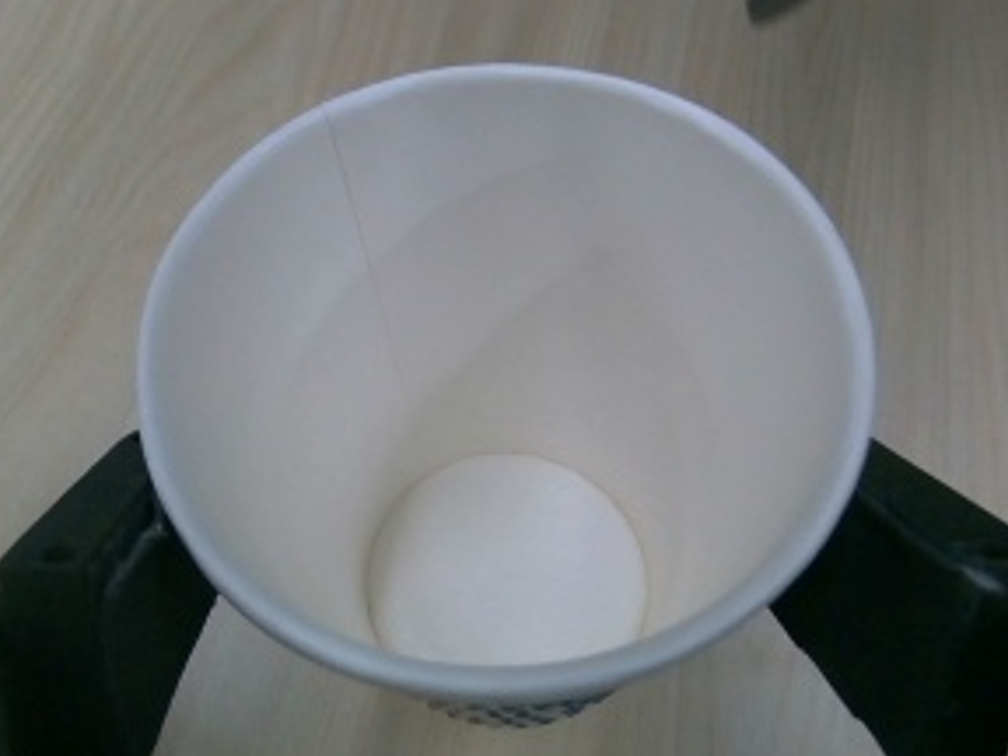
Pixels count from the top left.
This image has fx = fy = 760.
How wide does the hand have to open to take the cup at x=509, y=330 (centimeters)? 6.8 centimeters
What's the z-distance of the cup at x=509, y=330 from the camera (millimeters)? 119 millimeters
